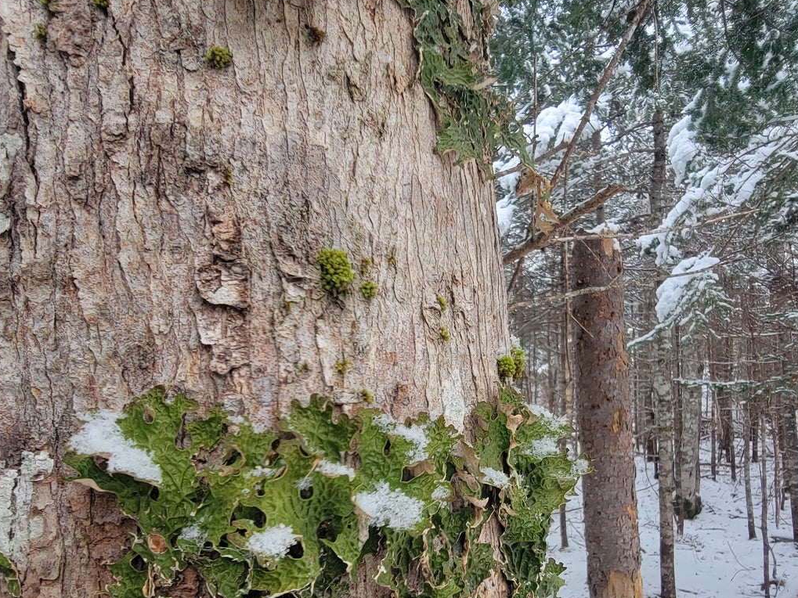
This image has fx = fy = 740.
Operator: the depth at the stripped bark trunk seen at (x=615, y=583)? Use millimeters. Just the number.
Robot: 2049
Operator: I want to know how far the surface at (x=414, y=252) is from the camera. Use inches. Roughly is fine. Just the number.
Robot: 24
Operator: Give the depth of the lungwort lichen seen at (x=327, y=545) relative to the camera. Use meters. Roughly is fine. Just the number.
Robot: 0.53
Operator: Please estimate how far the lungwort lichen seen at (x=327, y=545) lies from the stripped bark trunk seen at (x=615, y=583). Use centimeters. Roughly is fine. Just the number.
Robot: 170
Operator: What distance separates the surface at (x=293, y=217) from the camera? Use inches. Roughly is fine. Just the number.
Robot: 22
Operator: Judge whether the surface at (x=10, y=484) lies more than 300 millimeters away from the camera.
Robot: Yep.
